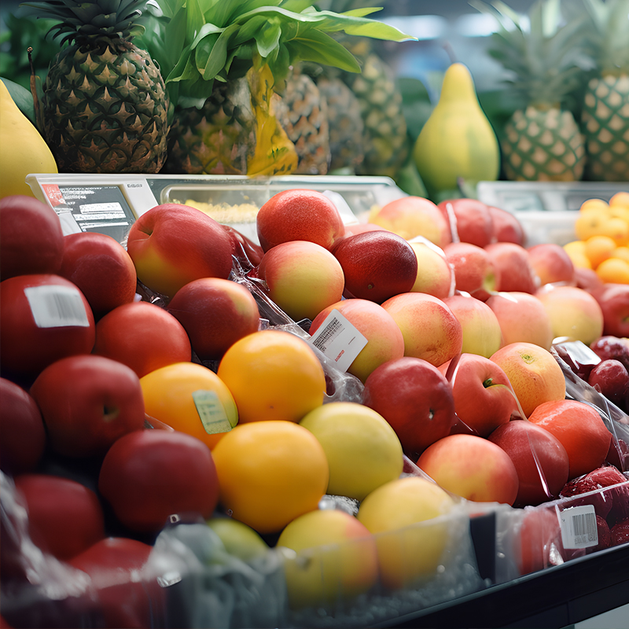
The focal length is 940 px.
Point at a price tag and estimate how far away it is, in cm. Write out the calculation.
Pixel: (57, 307)
Endpoints: (24, 294), (86, 316)
Size in the image = sqrt((86 - 24)**2 + (316 - 294)**2) = 66 px
True size ~ 4.1 cm
Depth = focal length * true size / size in the image = 940 * 4.1 / 66 = 58.4 cm
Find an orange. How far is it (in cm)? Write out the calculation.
Pixel: (270, 473)
Endpoints: (218, 477), (328, 468)
Size in the image = sqrt((328 - 218)**2 + (477 - 468)**2) = 110 px
True size ~ 6.9 cm
Depth = focal length * true size / size in the image = 940 * 6.9 / 110 = 59.0 cm
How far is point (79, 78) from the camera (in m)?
0.87
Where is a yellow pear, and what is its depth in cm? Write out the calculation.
Pixel: (457, 137)
Endpoints: (452, 189), (460, 63)
Size in the image = sqrt((460 - 452)**2 + (189 - 63)**2) = 126 px
True size ~ 18.2 cm
Depth = focal length * true size / size in the image = 940 * 18.2 / 126 = 135.8 cm
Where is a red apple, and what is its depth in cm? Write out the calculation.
Pixel: (158, 479)
Endpoints: (98, 480), (216, 477)
Size in the image = sqrt((216 - 98)**2 + (480 - 477)**2) = 118 px
True size ~ 7.0 cm
Depth = focal length * true size / size in the image = 940 * 7.0 / 118 = 55.8 cm
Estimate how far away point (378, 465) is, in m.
0.64
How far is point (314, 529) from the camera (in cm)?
58.2
